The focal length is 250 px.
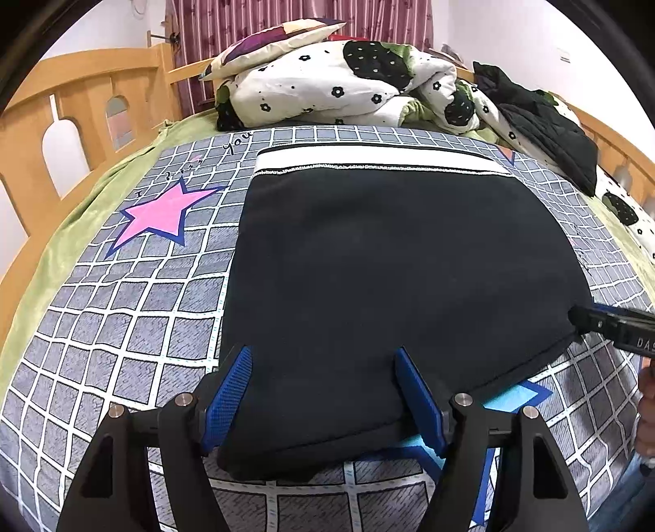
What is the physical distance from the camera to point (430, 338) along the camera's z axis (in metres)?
0.122

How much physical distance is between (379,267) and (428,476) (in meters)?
0.129

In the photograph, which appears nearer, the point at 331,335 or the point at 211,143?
the point at 331,335

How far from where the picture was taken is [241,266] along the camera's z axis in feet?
0.552

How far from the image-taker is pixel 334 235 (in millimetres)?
175

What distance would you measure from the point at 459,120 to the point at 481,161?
417 millimetres

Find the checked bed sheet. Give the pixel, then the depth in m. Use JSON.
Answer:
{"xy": [123, 311], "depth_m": 0.171}

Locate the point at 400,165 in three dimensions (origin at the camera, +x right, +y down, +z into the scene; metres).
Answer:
(0.079, -0.121, 0.229)

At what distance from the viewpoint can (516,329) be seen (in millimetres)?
118

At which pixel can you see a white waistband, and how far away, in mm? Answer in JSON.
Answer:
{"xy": [377, 162], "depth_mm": 230}

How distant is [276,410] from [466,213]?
0.681ft

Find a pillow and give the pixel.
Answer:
(278, 41)

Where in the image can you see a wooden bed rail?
(74,107)

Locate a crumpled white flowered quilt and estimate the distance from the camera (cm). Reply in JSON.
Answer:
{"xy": [340, 90], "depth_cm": 41.4}

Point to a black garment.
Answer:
(540, 123)

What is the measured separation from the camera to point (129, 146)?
483mm

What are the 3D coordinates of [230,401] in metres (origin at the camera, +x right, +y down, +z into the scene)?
(-0.035, 0.044, 0.083)

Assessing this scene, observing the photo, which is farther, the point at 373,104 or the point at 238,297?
the point at 373,104

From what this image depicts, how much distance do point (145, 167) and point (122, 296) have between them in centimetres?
38.8

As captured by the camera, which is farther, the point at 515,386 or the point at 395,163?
the point at 395,163

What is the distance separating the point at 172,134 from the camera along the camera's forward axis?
61.1cm

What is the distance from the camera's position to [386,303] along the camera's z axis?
0.451ft

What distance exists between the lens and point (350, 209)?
19.2cm
